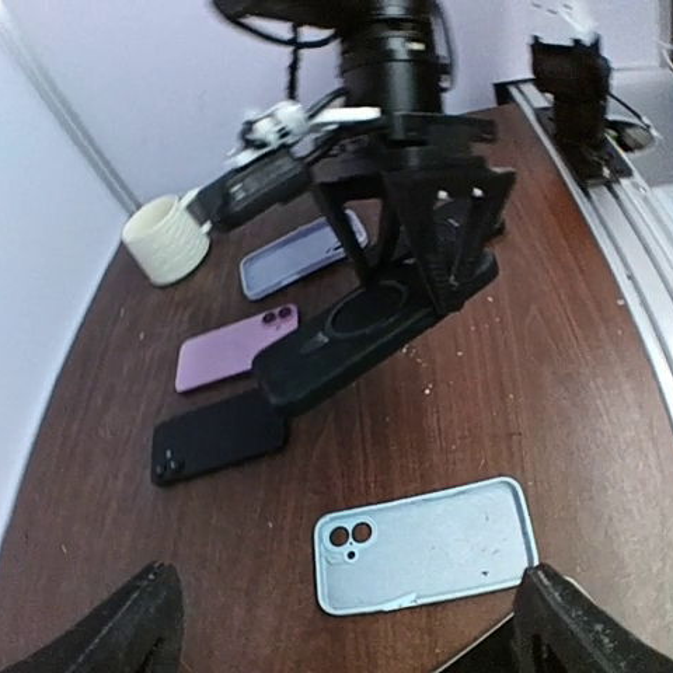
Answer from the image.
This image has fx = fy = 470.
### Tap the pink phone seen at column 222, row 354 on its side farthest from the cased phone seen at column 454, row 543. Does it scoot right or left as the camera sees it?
right

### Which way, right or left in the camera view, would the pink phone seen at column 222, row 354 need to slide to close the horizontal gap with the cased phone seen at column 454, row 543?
right

